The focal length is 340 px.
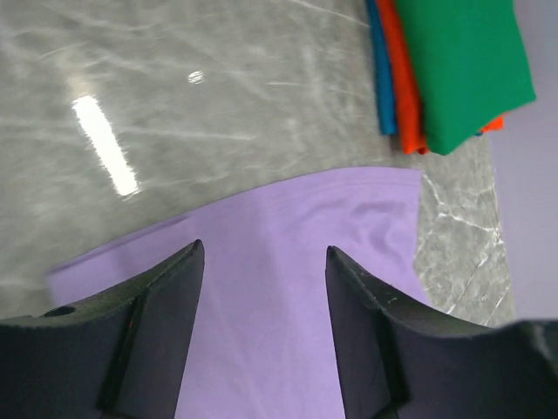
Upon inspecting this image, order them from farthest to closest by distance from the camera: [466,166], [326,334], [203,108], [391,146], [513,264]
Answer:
1. [513,264]
2. [466,166]
3. [391,146]
4. [326,334]
5. [203,108]

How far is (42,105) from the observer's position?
21.0cm

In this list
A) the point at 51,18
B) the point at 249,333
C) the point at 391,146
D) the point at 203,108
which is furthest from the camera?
the point at 391,146

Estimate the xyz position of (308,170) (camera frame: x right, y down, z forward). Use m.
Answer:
(0.029, -0.039, 0.328)

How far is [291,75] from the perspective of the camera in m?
0.31

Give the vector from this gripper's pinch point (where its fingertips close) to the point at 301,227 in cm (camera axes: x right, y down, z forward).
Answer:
(2.8, -0.3, 17.8)

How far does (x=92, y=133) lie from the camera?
0.743 feet

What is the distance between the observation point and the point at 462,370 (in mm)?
45

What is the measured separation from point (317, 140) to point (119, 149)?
0.18 meters

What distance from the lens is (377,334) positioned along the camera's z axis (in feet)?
0.24

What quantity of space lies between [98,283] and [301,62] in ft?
0.82

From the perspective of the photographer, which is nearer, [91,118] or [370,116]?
[91,118]

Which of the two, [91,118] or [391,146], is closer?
[91,118]

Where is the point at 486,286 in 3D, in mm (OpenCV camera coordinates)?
(335, 120, 543)

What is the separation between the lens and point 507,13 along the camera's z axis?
386 millimetres

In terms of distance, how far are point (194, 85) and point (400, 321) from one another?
243 mm

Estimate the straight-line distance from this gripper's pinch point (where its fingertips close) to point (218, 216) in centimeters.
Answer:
13.8

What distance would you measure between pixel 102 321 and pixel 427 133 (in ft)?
1.14

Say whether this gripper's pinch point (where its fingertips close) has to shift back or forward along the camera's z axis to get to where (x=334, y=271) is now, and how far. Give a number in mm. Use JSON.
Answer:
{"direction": "back", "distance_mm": 20}

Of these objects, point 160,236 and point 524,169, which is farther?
point 524,169

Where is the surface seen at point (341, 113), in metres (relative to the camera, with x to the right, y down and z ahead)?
(0.065, -0.100, 0.346)

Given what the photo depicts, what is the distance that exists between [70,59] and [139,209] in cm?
10.6

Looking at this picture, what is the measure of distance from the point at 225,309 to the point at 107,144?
0.16 meters

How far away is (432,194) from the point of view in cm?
44.4

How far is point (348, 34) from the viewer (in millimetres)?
345

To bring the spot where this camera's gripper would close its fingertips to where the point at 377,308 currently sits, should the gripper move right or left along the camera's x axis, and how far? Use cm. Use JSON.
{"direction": "right", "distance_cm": 3.0}

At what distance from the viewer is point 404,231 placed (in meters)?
0.41
